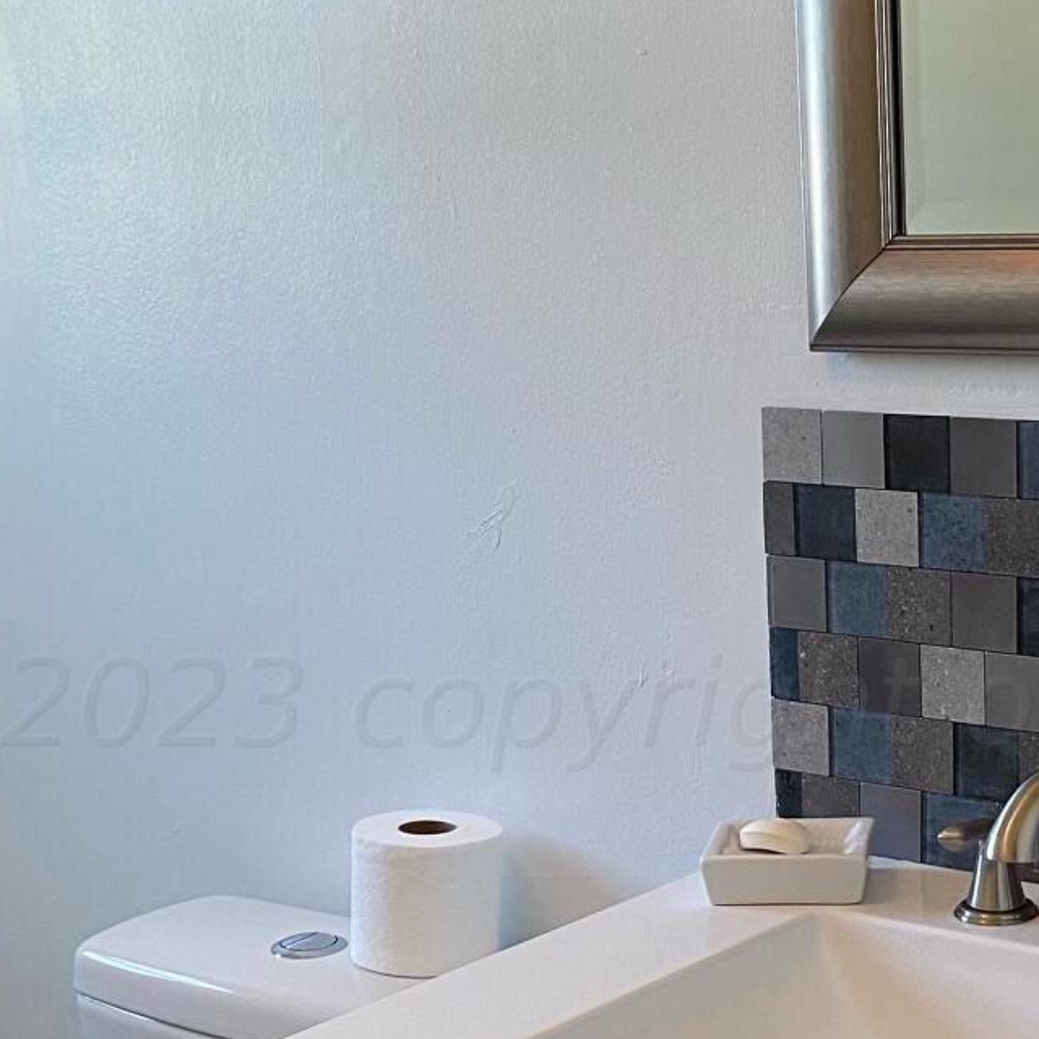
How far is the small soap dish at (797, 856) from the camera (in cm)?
160.3
